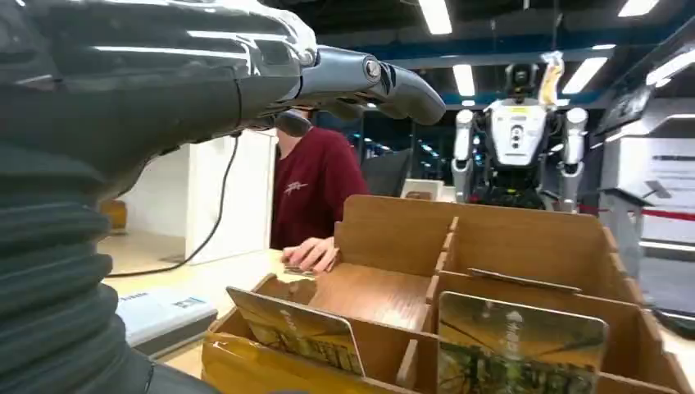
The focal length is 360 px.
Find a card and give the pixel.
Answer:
(299, 329)

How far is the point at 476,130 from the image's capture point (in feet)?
6.68

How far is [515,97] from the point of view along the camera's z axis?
6.451 feet
